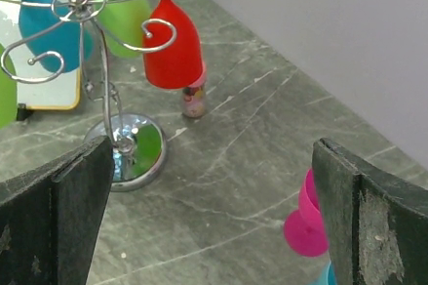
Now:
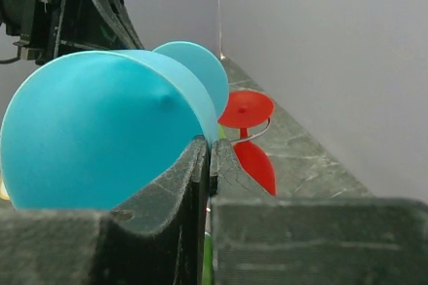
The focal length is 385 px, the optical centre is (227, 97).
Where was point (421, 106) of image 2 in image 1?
out of view
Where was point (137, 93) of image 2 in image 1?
out of view
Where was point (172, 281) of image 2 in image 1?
on the gripper
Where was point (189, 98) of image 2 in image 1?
moved
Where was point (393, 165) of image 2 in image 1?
[318, 36]
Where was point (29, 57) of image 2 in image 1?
out of view
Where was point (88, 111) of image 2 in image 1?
out of view
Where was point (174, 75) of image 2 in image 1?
moved
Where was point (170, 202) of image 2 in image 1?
on the gripper
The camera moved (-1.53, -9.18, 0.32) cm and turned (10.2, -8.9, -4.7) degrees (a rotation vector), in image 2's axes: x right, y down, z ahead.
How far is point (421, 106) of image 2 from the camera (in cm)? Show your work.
Match in image 1: out of view, so can't triangulate
Estimated depth ≈ 58.7 cm
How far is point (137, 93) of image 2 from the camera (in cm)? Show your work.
Match in image 1: out of view, so can't triangulate
Estimated depth ≈ 19.1 cm
